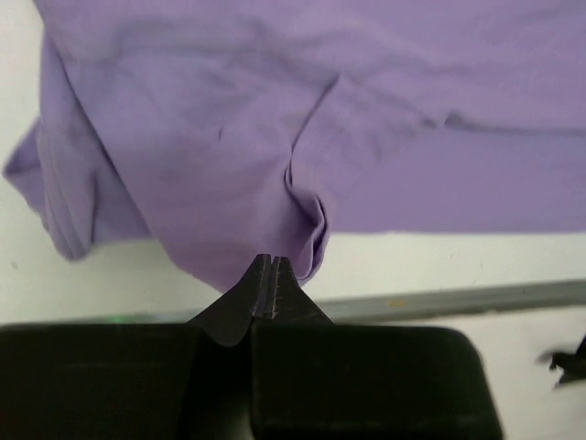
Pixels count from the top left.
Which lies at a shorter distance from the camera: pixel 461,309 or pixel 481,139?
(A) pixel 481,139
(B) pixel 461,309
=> A
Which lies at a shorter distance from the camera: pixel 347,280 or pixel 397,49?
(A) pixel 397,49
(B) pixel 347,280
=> A
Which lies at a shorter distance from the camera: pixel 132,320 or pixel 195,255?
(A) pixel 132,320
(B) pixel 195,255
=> B
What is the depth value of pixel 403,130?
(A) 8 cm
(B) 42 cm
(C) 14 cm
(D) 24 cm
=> D
